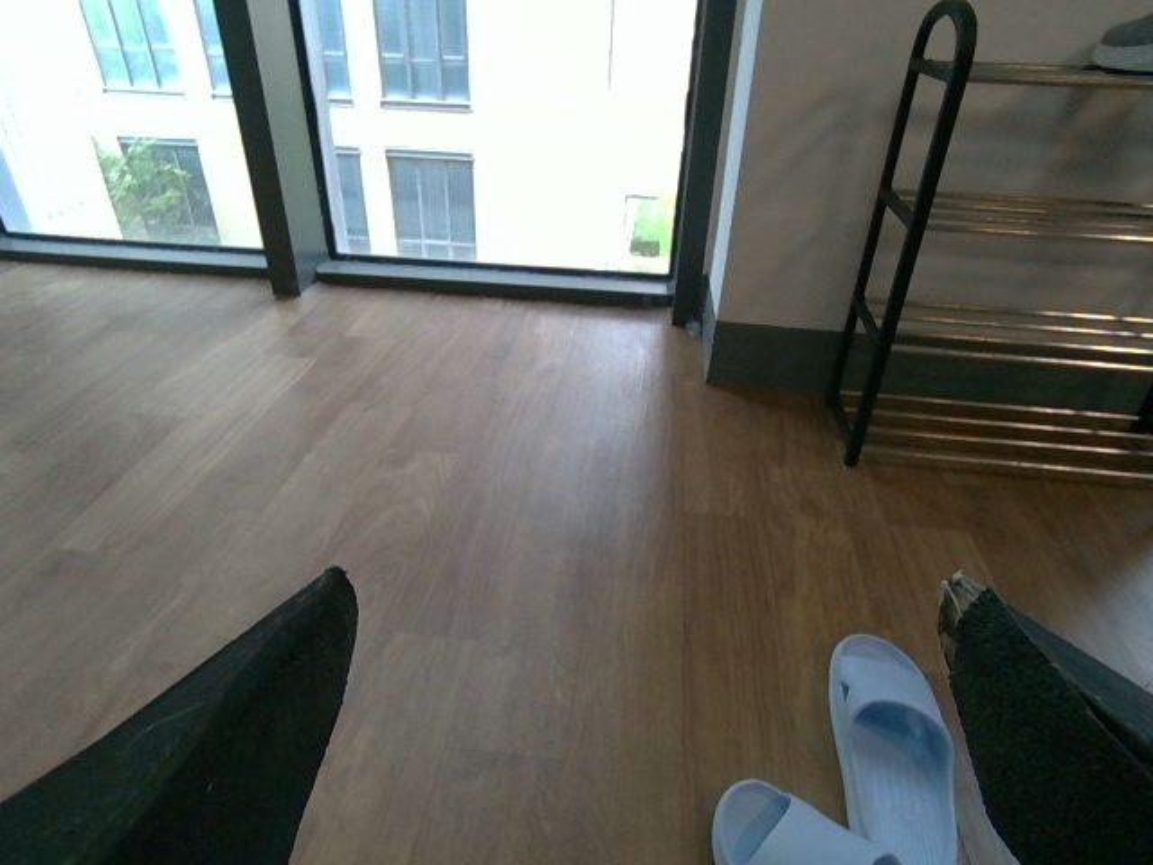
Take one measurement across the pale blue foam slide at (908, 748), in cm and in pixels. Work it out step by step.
Real span ≈ 10.0 cm
Edges: (838, 757), (951, 743)
Span in the image = √((951 − 838)² + (757 − 743)²) = 114 px
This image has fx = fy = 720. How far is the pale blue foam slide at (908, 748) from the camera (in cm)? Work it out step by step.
Distance from the camera = focal length × real span / span in the image = 720 × 10.0 / 114 = 63.2 cm
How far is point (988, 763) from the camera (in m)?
0.087
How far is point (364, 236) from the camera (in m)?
1.807
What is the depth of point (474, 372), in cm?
127.8
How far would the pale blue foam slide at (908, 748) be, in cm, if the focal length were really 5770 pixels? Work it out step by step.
Distance from the camera = focal length × real span / span in the image = 5770 × 10.0 / 114 = 506.1 cm
